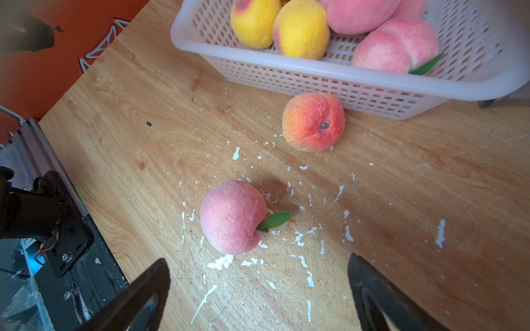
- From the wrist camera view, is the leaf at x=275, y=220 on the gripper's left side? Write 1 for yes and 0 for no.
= 0
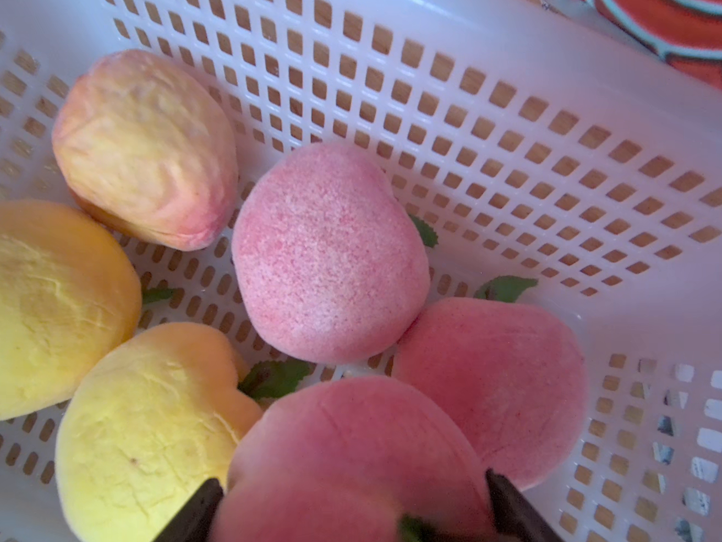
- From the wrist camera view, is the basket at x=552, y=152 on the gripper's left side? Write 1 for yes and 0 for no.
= 0
